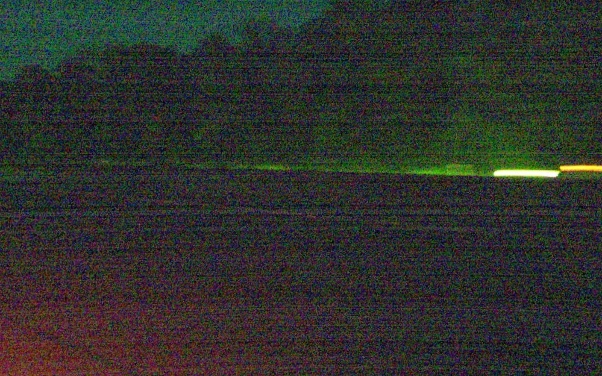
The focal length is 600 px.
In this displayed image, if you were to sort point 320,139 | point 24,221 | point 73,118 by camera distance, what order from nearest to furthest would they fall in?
1. point 24,221
2. point 320,139
3. point 73,118

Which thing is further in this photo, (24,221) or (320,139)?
(320,139)

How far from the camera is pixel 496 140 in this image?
35034 millimetres

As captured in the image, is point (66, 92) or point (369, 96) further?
point (66, 92)

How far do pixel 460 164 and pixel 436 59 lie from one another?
7174 mm

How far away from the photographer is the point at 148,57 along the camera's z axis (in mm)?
72965

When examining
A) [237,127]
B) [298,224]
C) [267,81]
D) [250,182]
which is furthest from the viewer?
[237,127]

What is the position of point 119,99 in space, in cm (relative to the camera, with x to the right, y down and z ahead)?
(-1962, -951, 6678)

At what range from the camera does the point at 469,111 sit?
35.6m

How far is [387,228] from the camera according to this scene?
1025 cm

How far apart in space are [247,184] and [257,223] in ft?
18.7

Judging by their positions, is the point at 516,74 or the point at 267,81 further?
the point at 267,81

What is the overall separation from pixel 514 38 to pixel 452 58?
395 cm

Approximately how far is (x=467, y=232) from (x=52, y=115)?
76.9 metres

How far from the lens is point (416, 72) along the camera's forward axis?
38.0 m

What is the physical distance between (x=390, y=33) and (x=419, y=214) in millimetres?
28887

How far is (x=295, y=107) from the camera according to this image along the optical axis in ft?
158

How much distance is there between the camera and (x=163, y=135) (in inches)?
2367

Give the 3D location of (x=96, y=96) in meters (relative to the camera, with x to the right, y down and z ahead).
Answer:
(-23.99, -10.64, 72.74)

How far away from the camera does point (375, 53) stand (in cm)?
4193

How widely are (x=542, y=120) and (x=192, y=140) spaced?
108 feet

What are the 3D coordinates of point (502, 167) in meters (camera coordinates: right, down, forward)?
(11.89, -1.18, 34.59)

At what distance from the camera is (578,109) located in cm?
3065
